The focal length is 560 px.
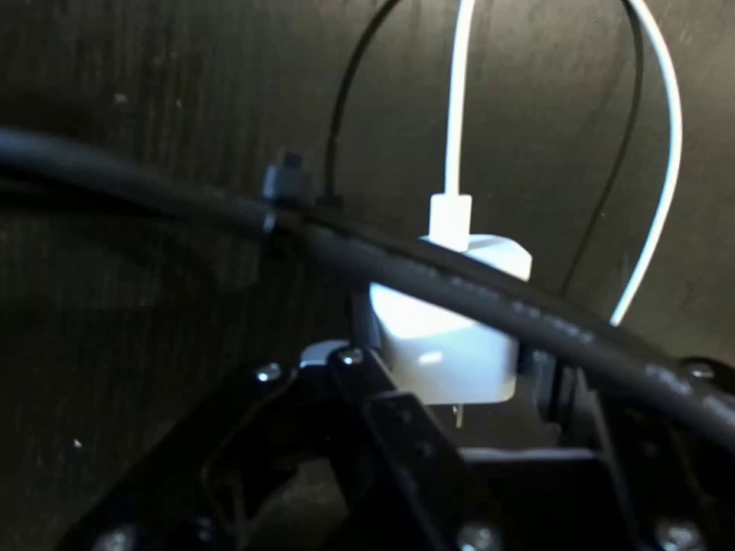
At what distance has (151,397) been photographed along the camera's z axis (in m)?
0.196

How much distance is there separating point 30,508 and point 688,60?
0.291m

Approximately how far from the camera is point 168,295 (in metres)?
0.184

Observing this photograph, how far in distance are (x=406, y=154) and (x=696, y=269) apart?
15.7 centimetres

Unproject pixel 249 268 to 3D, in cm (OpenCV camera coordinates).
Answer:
(-4.0, -0.2, 19.0)

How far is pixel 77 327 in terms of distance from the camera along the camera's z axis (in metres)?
0.177

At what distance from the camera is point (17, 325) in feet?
0.560

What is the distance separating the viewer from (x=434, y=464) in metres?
0.085

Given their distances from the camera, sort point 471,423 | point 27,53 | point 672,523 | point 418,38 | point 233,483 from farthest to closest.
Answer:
point 471,423 > point 418,38 > point 27,53 > point 233,483 > point 672,523

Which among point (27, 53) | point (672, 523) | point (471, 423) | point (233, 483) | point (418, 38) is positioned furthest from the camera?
point (471, 423)

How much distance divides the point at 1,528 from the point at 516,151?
22.9 centimetres

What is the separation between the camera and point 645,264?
0.249 m

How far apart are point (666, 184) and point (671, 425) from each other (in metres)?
0.166

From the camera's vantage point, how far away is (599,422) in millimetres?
99

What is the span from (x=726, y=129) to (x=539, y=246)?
0.091 m

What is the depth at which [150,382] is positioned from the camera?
0.193 metres

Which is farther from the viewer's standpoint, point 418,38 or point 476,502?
point 418,38

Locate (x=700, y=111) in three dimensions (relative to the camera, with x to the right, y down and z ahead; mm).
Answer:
(130, -64, 226)

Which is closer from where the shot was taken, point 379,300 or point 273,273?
point 379,300

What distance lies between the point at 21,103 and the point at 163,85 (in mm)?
37

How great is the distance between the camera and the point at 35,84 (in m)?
0.148

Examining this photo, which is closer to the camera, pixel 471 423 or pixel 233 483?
pixel 233 483

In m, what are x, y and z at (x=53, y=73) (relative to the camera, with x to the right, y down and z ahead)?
(-0.085, -0.055, 0.148)
